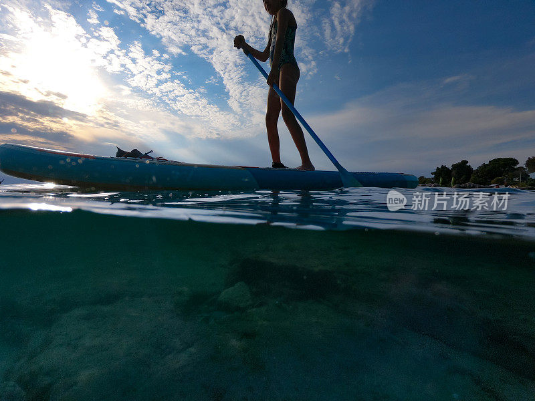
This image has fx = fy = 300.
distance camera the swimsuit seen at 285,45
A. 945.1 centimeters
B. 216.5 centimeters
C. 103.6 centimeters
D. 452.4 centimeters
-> B
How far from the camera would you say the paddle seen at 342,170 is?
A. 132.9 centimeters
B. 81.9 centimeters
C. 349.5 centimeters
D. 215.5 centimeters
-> D
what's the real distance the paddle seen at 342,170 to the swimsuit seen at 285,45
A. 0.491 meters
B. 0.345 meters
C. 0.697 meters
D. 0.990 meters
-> D
